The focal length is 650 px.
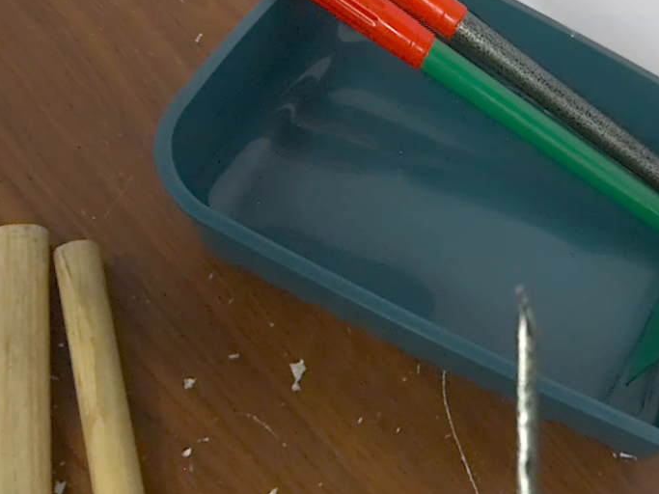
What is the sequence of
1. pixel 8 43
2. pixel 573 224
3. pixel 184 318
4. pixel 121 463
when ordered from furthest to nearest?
1. pixel 8 43
2. pixel 573 224
3. pixel 184 318
4. pixel 121 463

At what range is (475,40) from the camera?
0.418 metres

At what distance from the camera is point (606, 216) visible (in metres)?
0.449

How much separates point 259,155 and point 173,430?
0.164 metres

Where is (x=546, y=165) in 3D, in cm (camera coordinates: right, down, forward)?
(16.5, -5.7, 46.6)

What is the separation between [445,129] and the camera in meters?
0.476

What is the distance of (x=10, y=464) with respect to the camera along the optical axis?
0.344m

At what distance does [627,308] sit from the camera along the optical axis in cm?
41.4

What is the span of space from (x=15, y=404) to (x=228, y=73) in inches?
7.34

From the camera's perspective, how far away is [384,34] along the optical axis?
0.408m

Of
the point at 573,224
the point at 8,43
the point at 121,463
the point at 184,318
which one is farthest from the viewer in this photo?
the point at 8,43

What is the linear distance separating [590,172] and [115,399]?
0.305 metres

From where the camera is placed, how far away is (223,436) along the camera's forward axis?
1.235 feet

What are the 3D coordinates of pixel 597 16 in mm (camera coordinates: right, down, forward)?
(218, -176, 485)

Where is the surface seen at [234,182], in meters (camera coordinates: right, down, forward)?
(-0.053, -0.039, 0.433)

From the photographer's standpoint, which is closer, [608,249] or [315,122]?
[608,249]

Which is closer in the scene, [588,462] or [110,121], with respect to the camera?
[588,462]

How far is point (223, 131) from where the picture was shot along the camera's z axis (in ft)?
1.357

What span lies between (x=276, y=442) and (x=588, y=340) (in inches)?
7.80

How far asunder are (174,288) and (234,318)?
3.9 centimetres

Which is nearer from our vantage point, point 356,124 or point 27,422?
point 27,422

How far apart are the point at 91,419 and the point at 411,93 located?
283 millimetres

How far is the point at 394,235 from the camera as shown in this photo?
43.5 cm
